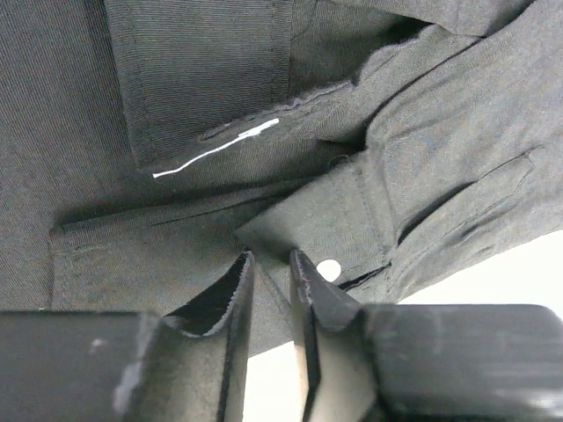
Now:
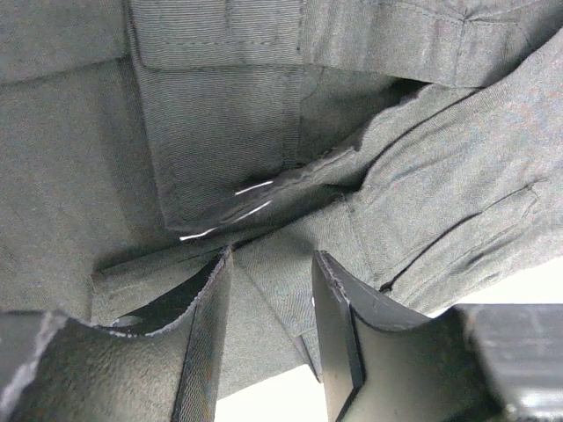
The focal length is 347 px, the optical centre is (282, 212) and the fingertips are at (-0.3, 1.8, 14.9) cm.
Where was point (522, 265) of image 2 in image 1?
[516, 239]
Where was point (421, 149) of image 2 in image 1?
[419, 108]
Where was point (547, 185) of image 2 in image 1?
[543, 154]
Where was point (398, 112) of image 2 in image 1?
[397, 58]
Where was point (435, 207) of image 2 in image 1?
[430, 173]
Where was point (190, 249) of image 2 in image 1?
[169, 210]
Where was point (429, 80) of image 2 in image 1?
[431, 20]
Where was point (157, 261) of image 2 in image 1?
[129, 221]
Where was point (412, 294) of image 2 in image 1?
[406, 266]
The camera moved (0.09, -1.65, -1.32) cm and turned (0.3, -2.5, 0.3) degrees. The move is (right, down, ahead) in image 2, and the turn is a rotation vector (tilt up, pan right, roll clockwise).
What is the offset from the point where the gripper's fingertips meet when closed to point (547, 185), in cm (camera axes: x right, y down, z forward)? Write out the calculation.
In image 1: (543, 154)
Lens distortion: small
Corrected for the turn = (543, 154) rotated by (-0.3, 2.5, -0.3) degrees = (567, 152)
Parallax in y = 152 - 185 = -33 px
Pixels from centre = 152 - 212 = -60 px
Depth = (focal length * move down - pixels from centre * move ahead) / parallax = (347 * (-1.65) - (-60) * (-1.32)) / (-33) = (-572.55 - 79.2) / (-33) = -651.75 / (-33) = 19.8 cm
Right of the camera ~ 15.4 cm
Down from the camera ~ -1.6 cm
From the fingertips = (right, down, depth) - fingertips = (15.4, -1.6, 19.8) - (-0.3, 1.8, 14.9) = (15.7, -3.4, 4.9) cm
Is that point where the fingertips would close? no
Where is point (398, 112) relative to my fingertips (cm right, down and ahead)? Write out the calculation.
In image 1: (397, 58)
Lens distortion: small
Corrected for the turn = (397, 58) rotated by (-0.3, 2.5, -0.3) degrees = (413, 57)
Parallax in y = 57 - 112 = -55 px
Pixels from centre = 57 - 212 = -155 px
Depth = (focal length * move down - pixels from centre * move ahead) / parallax = (347 * (-1.65) - (-155) * (-1.32)) / (-55) = (-572.55 - 204.6) / (-55) = -777.15 / (-55) = 14.1 cm
Right of the camera = (x - centre x) * depth / focal length = (398 - 282) * 14.1 / 347 = 4.7 cm
Down from the camera = (y - centre y) * depth / focal length = (112 - 212) * 14.1 / 347 = -4.1 cm
From the fingertips = (right, down, depth) - fingertips = (4.7, -4.1, 14.1) - (-0.3, 1.8, 14.9) = (5.0, -5.9, -0.8) cm
Is that point where the fingertips would close? no
